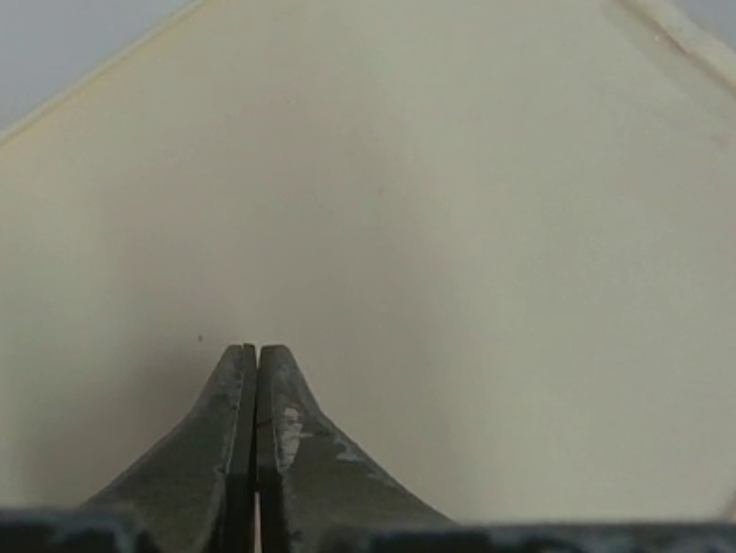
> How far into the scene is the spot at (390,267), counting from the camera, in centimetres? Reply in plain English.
The estimated depth of the spot at (390,267) from the camera is 18.0 cm.
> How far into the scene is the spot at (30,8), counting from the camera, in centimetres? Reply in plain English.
The estimated depth of the spot at (30,8) from the camera is 44.3 cm.
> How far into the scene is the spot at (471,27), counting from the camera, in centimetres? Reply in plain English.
The estimated depth of the spot at (471,27) from the camera is 20.8 cm.
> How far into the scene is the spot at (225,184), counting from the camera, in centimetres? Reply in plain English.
The estimated depth of the spot at (225,184) from the camera is 18.0 cm.
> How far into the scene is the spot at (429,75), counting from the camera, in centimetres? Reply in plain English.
The estimated depth of the spot at (429,75) from the camera is 20.1 cm.
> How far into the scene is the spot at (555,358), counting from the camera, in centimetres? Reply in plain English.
The estimated depth of the spot at (555,358) from the camera is 17.9 cm.
